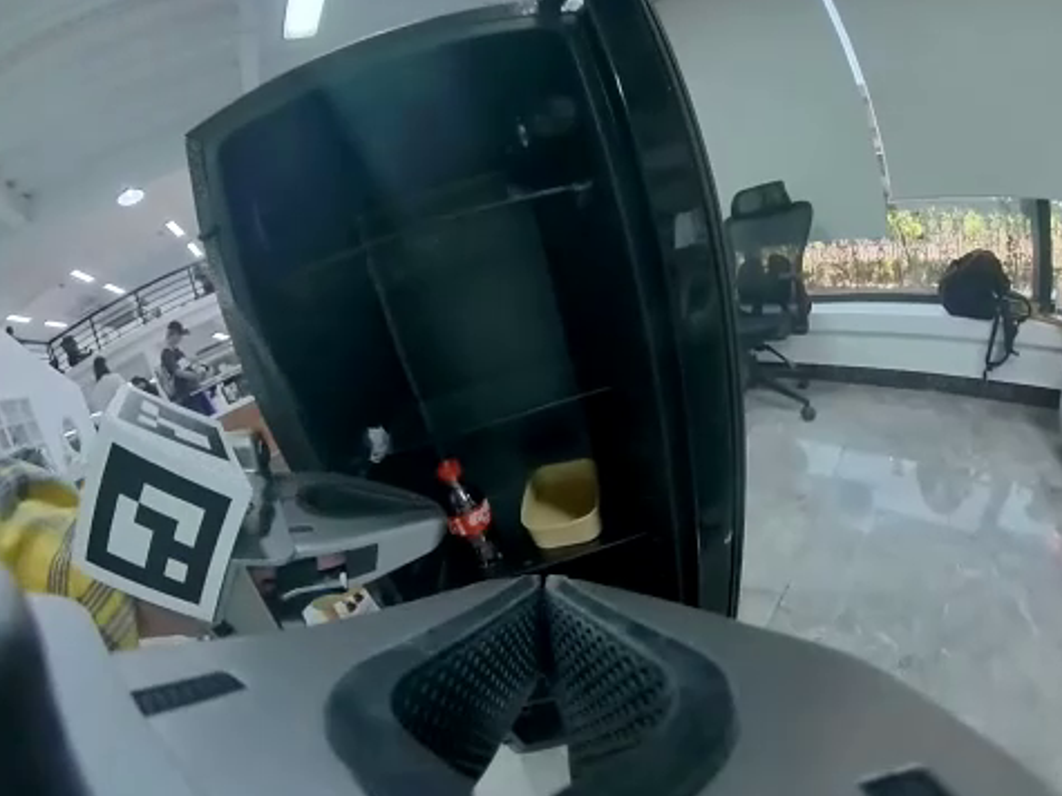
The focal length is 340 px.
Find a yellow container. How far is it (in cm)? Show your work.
Position in the image: (562, 506)
Edge pixels: (521, 507), (597, 503)
Apparent span = √((597 - 521)² + (507 - 503)²) = 76 px
Actual span ≈ 11.5 cm
Distance = focal length · actual span / apparent span = 340 · 11.5 / 76 = 51.4 cm
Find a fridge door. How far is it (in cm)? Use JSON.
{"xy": [669, 260], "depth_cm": 22.2}
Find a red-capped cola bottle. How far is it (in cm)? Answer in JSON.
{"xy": [468, 510], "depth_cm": 41.0}
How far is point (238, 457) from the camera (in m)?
0.150
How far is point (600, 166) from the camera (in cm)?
22.3
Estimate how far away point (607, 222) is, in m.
0.254
